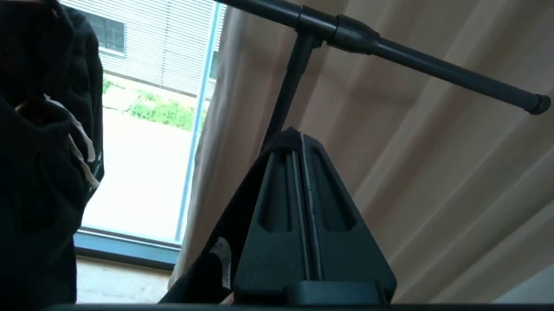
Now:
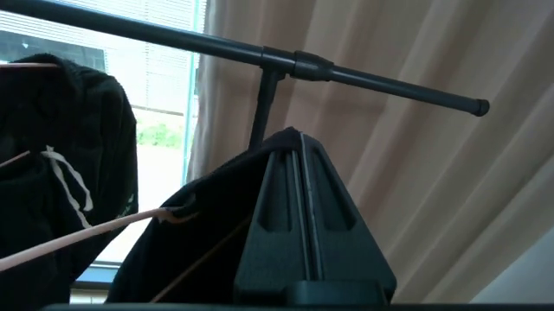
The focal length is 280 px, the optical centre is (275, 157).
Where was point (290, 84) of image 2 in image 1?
[319, 62]
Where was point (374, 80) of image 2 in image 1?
[421, 59]
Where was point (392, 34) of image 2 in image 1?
[433, 20]
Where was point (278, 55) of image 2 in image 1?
[318, 18]
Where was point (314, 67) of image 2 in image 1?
[357, 36]
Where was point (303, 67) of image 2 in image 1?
[344, 35]
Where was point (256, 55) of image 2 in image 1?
[293, 15]
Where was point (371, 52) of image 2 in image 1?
[408, 38]
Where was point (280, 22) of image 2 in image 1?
out of view
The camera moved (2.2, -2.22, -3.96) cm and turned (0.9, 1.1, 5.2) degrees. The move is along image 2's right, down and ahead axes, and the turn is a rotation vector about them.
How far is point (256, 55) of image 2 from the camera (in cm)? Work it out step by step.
Same point in image 1: (293, 15)
Lens distortion: small
Corrected for the turn = (293, 15) rotated by (-0.9, -1.1, -5.2) degrees = (275, 20)
Disparity in y = 20 - 55 = -35 px
Pixels from centre = 20 - 157 = -137 px
Depth = (focal length * move down - pixels from centre * move ahead) / disparity = (280 * (-2.22) - (-137) * (-3.96)) / (-35) = (-621.6 - 542.52) / (-35) = -1164.12 / (-35) = 33.3 cm
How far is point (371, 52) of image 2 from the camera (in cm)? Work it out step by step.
Same point in image 1: (408, 38)
Lens distortion: small
Corrected for the turn = (408, 38) rotated by (-0.9, -1.1, -5.2) degrees = (390, 33)
Disparity in x = 390 - 371 = 19 px
Pixels from centre = 390 - 275 = 115 px
Depth = (focal length * move right - pixels from centre * move ahead) / disparity = (280 * 2.2 - 115 * (-3.96)) / 19 = (616 - (-455.4)) / 19 = 1071.4 / 19 = 56.4 cm
